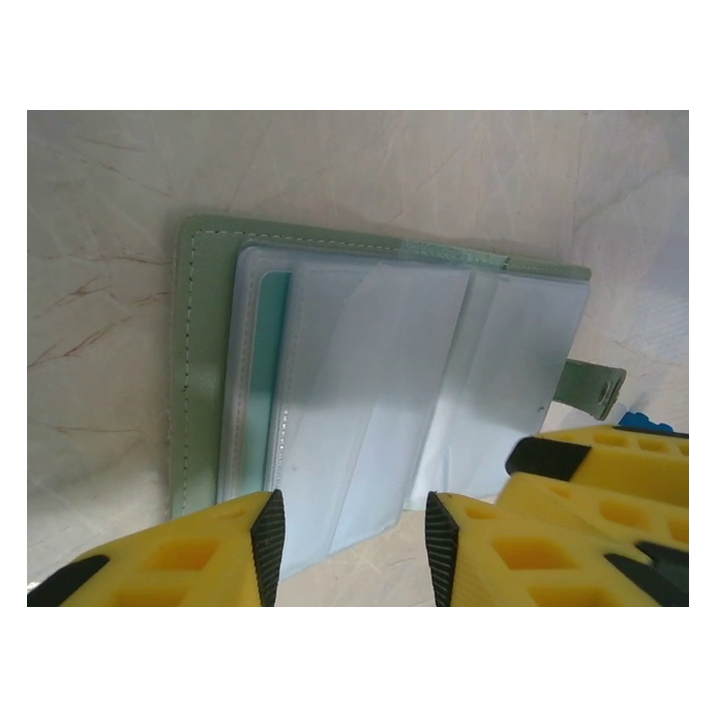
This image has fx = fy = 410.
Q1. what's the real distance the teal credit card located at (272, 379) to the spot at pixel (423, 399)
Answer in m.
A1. 0.055

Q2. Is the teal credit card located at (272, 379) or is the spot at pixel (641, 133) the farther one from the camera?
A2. spot at pixel (641, 133)

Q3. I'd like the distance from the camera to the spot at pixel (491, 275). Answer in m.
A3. 0.129

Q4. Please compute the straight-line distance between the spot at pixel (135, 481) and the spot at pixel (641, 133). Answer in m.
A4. 0.217

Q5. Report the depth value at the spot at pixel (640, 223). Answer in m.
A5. 0.193

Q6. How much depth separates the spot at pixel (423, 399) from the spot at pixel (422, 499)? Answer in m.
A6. 0.028

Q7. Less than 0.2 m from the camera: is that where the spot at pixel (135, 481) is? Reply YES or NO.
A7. YES

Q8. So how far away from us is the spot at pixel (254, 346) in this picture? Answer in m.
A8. 0.089

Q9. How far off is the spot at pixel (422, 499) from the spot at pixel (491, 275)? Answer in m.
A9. 0.088

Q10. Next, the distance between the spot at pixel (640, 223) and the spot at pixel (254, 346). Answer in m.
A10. 0.201

